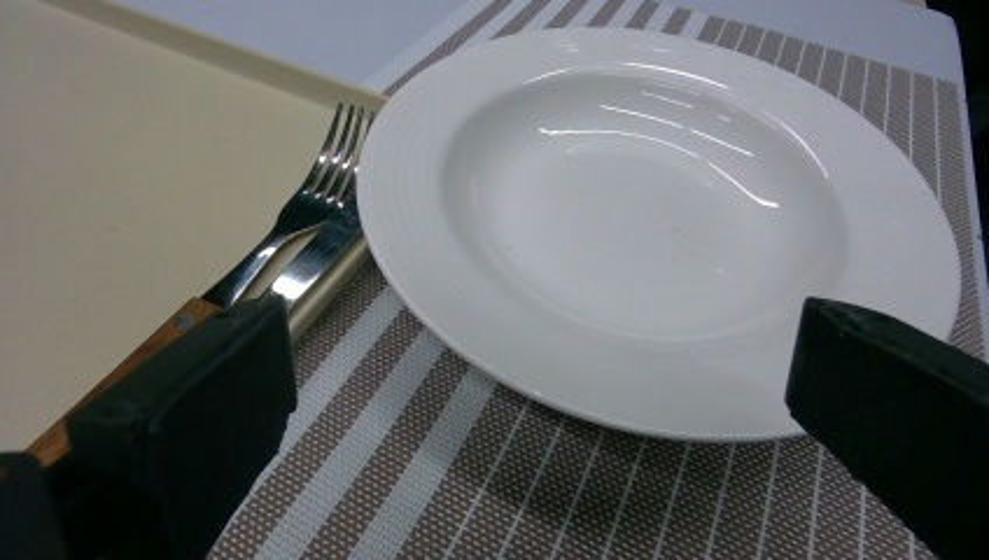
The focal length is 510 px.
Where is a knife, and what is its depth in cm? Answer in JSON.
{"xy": [304, 278], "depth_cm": 18.6}
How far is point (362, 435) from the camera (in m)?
0.157
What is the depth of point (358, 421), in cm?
16.0
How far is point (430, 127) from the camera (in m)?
0.206
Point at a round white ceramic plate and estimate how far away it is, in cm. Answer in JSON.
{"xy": [654, 211], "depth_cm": 21.4}
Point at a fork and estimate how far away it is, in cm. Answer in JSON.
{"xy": [297, 222], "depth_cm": 20.6}
